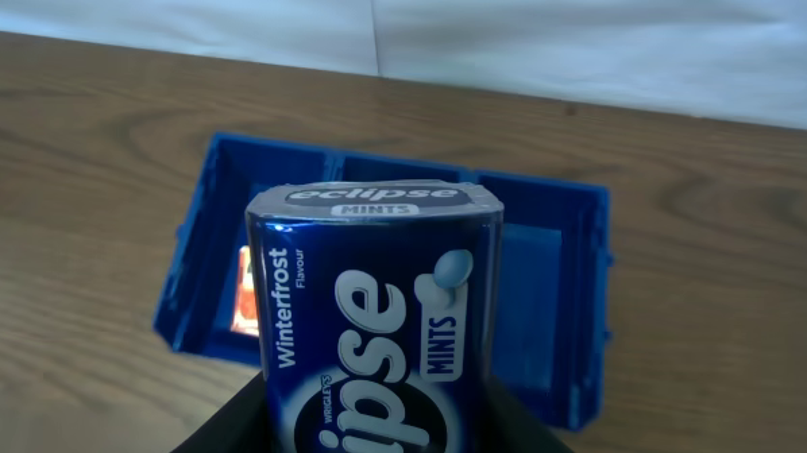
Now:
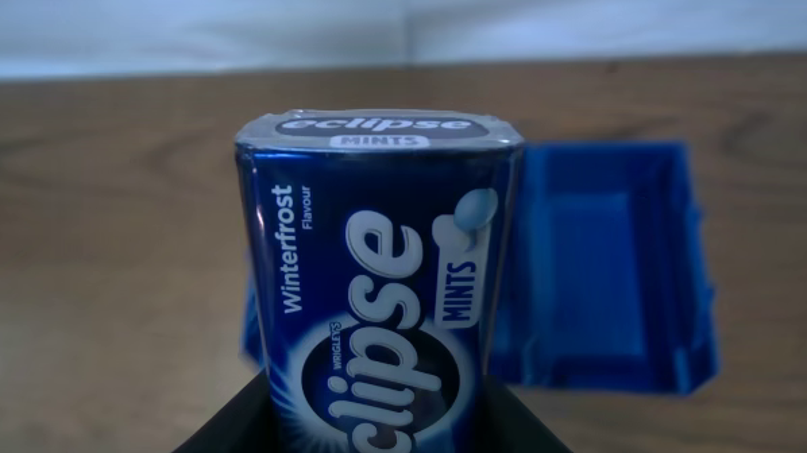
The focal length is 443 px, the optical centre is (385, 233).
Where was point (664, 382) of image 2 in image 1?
[560, 416]
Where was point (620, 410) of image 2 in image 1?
hidden
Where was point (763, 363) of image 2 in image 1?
[659, 412]
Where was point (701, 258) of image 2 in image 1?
[603, 301]
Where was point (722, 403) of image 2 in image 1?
[615, 445]
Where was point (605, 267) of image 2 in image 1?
[528, 299]
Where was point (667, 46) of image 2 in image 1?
[622, 99]
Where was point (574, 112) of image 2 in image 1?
[527, 147]
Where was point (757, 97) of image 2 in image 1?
[699, 161]
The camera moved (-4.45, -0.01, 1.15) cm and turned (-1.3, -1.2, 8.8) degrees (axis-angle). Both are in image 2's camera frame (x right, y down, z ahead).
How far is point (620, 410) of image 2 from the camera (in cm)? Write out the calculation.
Match in image 1: hidden, so can't triangulate
Estimated depth ≈ 33.2 cm
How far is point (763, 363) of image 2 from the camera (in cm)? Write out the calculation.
Match in image 1: (659, 412)
Lens distortion: small
Without the rotation = (659, 412) rotated by (1.3, 1.2, -8.8) degrees = (693, 358)
Disparity in x = 693 - 763 = -70 px
Pixels from centre = 693 - 385 = 308 px
Depth = (focal length × move right - pixels from centre × move ahead) / disparity = (443 × (-4.45) - 308 × 1.15) / (-70) = (-1971.35 - 354.2) / (-70) = -2325.55 / (-70) = 33.2 cm
